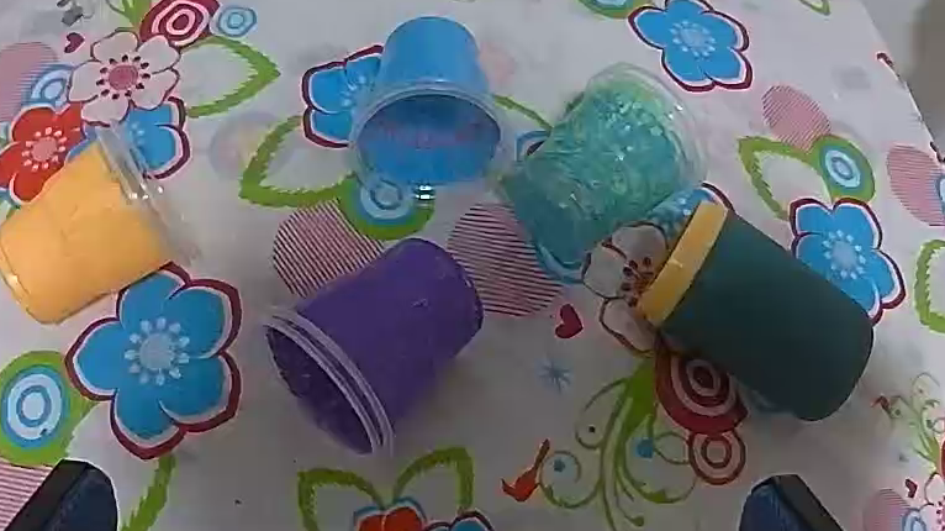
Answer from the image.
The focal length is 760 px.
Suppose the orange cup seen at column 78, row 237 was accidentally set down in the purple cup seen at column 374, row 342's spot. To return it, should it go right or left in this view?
left
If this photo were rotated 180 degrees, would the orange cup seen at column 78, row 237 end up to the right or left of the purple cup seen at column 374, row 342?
right
